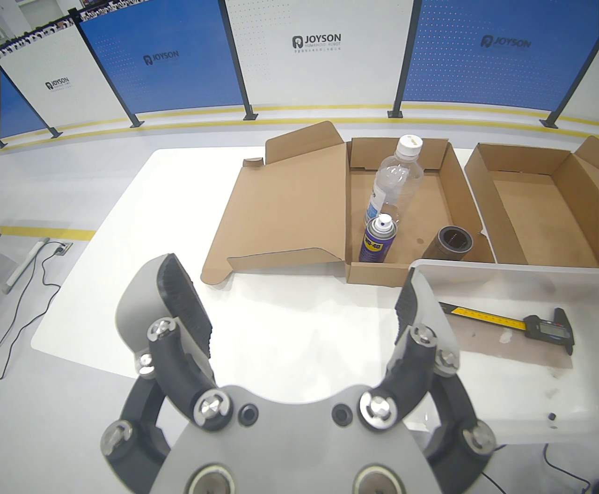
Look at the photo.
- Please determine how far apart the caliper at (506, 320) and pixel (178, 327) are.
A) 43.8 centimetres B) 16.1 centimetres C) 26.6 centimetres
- A
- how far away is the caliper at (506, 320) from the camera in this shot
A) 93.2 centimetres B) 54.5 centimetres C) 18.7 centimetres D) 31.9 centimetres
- D
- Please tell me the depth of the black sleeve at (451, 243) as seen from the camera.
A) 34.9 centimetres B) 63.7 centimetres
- A
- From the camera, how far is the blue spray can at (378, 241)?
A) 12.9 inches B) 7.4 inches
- A
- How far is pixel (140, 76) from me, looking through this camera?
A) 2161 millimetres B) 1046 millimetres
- A
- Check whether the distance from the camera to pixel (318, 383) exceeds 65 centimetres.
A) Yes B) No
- B
